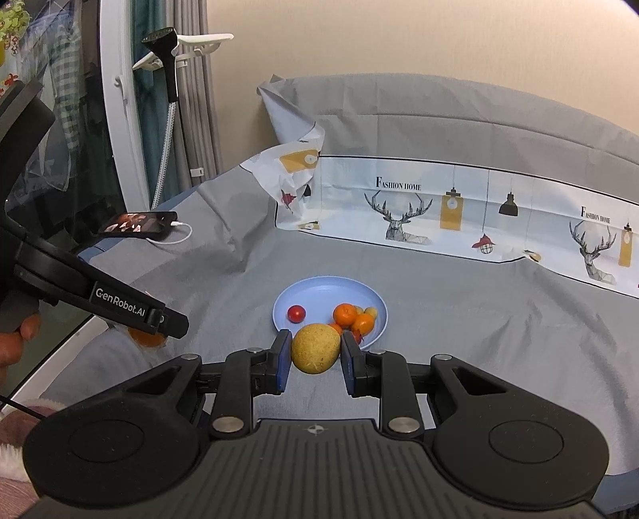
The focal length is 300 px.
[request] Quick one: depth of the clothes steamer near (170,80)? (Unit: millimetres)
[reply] 707 mm
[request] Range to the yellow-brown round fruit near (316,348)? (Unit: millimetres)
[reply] 126 mm
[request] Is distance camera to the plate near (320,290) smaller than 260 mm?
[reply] Nope
